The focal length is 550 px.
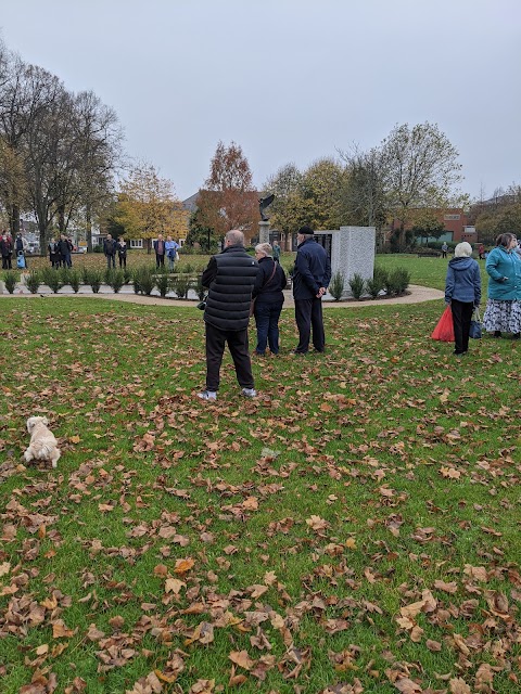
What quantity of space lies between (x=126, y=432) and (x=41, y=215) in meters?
38.1

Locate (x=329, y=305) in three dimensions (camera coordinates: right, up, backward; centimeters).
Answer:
(198, 120, -1584)

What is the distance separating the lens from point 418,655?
2.90m

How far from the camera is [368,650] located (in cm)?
293

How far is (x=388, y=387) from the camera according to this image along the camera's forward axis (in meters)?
7.52

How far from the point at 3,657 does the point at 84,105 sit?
45.9 m

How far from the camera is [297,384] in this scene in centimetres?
756

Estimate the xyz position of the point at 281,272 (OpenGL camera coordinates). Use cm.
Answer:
(33, 115, -853)

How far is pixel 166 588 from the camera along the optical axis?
340 cm

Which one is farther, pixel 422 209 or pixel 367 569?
pixel 422 209

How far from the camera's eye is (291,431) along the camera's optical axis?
5.96 m

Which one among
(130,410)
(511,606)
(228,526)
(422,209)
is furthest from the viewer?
(422,209)

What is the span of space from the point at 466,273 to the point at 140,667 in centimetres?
703

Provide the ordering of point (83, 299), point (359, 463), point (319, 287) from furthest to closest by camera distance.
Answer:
point (83, 299) > point (319, 287) > point (359, 463)

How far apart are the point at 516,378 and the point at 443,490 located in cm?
372

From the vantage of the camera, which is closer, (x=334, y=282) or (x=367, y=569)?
(x=367, y=569)

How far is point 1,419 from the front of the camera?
240 inches

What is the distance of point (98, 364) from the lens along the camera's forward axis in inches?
336

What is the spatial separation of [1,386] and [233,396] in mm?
3085

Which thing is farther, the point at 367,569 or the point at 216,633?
the point at 367,569

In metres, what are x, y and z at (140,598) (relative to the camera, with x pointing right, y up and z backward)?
(-0.72, -1.51, -3.31)

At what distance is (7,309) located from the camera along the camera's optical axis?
527 inches

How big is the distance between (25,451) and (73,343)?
5062 millimetres
